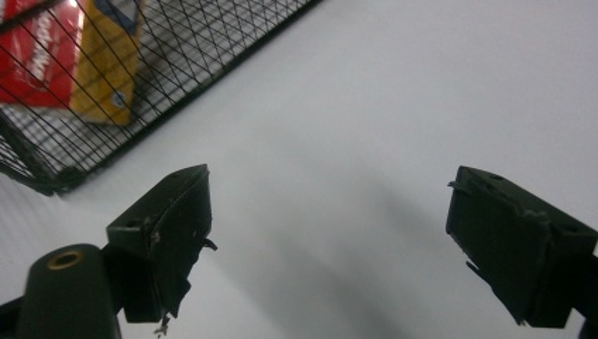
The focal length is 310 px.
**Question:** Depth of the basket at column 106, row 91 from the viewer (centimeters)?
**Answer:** I'd estimate 20.5 centimeters.

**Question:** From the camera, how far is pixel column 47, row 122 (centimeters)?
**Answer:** Its depth is about 23.6 centimeters.

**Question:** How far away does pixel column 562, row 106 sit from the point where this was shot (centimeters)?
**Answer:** Close to 21.4 centimeters.

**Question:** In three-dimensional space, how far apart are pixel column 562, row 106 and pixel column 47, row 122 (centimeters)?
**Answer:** My estimate is 38.1 centimeters.

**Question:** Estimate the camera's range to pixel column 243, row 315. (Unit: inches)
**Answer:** 6.3 inches from the camera.

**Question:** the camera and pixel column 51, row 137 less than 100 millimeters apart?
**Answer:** no

